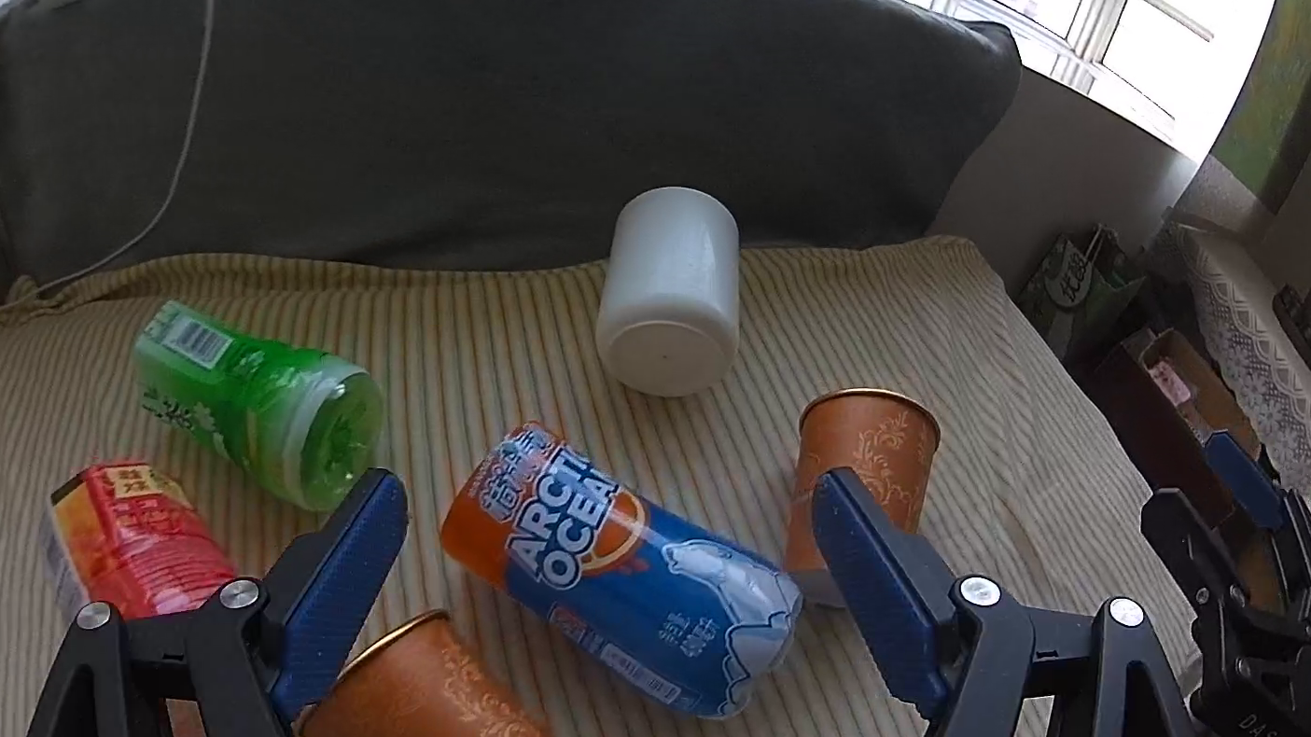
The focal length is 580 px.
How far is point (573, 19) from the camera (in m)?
0.294
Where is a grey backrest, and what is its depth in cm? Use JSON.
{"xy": [482, 90], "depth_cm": 30.7}
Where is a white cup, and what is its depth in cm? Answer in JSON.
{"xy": [669, 305], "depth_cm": 25.7}
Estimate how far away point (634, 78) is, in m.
0.330
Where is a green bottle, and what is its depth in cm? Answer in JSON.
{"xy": [258, 401], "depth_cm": 18.9}
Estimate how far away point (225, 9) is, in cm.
22.4
